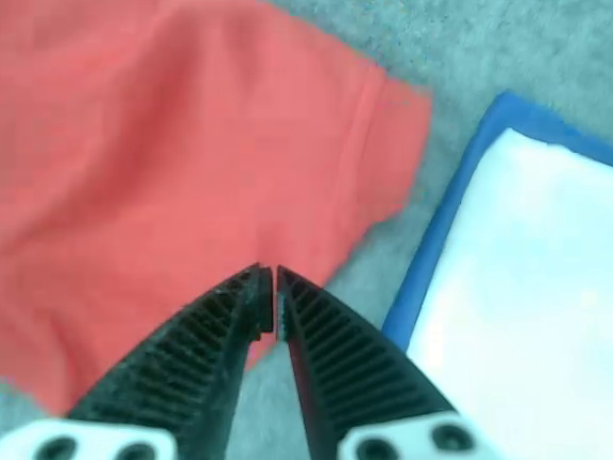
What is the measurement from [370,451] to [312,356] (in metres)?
0.03

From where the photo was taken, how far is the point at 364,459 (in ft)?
0.25

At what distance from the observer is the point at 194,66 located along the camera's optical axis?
18.9 cm

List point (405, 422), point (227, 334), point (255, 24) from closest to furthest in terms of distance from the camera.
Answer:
point (405, 422), point (227, 334), point (255, 24)

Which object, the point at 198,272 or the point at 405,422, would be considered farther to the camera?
the point at 198,272

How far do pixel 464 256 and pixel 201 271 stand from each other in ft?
0.36

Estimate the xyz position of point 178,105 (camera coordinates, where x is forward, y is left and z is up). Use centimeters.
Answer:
(19.3, 5.1, 5.0)

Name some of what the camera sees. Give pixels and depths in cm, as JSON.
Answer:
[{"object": "blue shirt", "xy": [435, 238], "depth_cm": 20.6}]

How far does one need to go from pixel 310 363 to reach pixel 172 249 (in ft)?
0.42

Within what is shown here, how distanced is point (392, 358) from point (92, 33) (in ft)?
0.54

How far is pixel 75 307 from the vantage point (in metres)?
0.22

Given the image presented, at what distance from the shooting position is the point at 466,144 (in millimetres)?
206

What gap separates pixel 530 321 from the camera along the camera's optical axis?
0.645ft

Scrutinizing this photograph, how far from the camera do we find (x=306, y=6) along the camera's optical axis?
0.607 ft

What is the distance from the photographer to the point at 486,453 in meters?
0.07

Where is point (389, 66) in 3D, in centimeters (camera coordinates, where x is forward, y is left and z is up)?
(19.4, -3.4, 6.6)

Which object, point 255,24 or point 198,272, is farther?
point 198,272

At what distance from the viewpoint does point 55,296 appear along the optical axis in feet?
0.70
